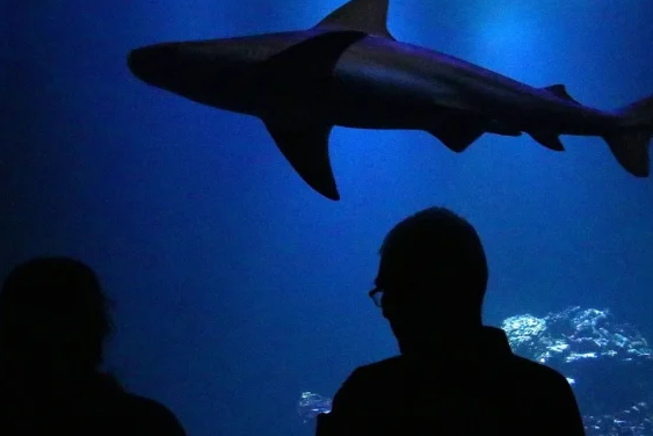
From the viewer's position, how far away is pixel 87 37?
26628mm

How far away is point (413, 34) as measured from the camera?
28.0 metres

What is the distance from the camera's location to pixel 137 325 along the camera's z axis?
32.6 metres

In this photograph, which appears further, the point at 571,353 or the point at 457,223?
the point at 571,353

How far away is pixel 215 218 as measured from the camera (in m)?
46.1

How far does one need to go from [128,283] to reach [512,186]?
42.6m

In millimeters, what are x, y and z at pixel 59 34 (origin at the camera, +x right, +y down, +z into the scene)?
(-12039, -8313, 25313)

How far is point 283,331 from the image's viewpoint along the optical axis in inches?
1904

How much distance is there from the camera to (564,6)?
26.6 m

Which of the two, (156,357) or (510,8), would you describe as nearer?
(510,8)

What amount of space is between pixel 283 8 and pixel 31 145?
12198 mm

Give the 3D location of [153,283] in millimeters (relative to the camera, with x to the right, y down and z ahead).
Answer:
(-10885, 4118, 35593)

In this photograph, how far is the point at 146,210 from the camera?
37914 mm

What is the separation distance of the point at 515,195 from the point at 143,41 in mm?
45319

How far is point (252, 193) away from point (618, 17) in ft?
127

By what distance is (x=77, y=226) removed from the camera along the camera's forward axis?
27747 millimetres

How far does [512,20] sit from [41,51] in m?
22.3

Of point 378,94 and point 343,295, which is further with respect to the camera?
point 343,295

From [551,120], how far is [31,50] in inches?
1035

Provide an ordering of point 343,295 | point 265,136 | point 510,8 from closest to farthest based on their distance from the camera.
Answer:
point 510,8
point 265,136
point 343,295

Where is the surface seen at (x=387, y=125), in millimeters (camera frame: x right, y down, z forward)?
(372, -558, 3341)

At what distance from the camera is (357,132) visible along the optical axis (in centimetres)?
5895

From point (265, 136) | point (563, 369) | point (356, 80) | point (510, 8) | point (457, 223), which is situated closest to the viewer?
point (457, 223)
